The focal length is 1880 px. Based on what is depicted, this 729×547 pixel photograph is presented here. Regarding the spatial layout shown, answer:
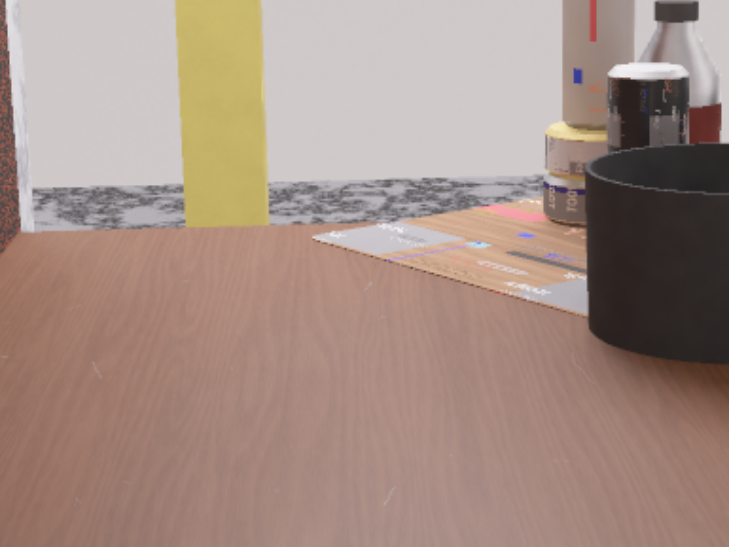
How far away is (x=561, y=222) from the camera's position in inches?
54.57

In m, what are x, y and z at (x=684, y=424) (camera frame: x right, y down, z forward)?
(0.158, 0.075, 0.922)

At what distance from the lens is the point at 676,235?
3.322 ft

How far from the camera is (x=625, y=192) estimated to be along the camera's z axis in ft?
3.378

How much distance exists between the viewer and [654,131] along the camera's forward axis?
47.38 inches

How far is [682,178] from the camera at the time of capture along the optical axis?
3.804ft

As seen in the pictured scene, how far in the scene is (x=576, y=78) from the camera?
53.99 inches

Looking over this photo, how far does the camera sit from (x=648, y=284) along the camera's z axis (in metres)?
1.030

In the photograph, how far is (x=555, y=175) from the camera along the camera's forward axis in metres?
1.384

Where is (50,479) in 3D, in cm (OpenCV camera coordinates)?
(-14.4, 9.5, 86.9)

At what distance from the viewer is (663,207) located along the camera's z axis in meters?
1.013
